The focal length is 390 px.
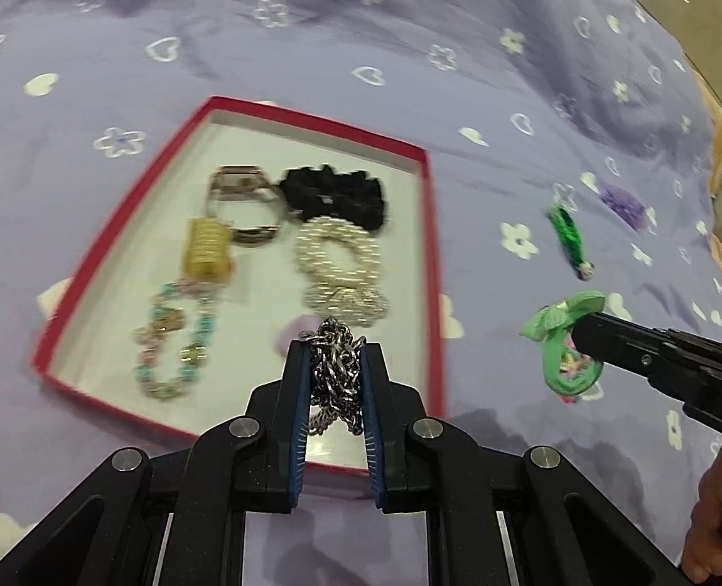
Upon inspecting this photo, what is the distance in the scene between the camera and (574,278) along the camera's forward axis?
35.1cm

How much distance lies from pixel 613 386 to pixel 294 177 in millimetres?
318

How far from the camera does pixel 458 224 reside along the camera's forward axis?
33.6 centimetres

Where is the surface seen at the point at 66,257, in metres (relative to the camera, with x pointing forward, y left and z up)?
(0.195, 0.188, 0.018)

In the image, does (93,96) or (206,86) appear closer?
(93,96)

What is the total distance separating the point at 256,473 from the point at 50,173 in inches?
11.35

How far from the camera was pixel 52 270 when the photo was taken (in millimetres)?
186

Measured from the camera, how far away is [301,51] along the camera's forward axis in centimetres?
38.2

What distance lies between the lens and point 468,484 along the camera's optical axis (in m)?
0.07

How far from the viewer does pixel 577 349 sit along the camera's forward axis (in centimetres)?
16.2

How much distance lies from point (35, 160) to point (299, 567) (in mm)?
333

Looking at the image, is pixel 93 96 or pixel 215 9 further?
pixel 215 9

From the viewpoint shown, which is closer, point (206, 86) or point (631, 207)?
point (206, 86)

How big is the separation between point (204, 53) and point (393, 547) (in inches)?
17.88

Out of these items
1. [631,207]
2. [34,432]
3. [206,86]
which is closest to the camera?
[34,432]

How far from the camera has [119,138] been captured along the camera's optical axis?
0.26 metres

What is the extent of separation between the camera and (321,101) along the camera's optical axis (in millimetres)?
366

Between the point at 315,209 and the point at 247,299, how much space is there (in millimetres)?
87

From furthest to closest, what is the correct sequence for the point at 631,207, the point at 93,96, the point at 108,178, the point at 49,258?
the point at 631,207 → the point at 93,96 → the point at 108,178 → the point at 49,258

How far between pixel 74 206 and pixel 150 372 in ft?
0.46

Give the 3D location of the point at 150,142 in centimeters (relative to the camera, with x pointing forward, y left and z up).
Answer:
(27.1, 17.5, 12.4)

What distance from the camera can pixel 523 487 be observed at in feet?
0.22

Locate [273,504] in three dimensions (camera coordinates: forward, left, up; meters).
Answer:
(0.070, 0.017, -0.044)
